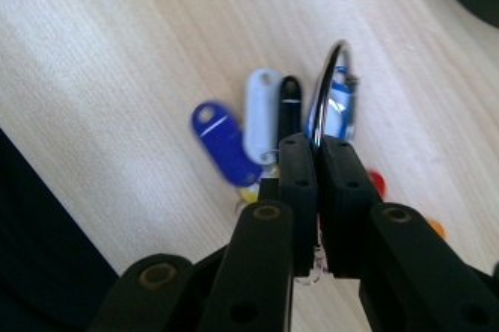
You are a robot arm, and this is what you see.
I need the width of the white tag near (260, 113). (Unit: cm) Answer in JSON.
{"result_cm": 1.6}
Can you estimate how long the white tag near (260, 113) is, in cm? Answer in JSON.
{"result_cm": 4.7}
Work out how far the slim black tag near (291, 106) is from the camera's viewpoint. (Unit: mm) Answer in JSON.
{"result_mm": 157}
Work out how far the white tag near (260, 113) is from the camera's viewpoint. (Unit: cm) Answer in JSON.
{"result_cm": 15.8}
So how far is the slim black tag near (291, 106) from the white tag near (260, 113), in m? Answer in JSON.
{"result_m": 0.016}
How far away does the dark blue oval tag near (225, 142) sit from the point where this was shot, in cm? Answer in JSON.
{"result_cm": 16.0}
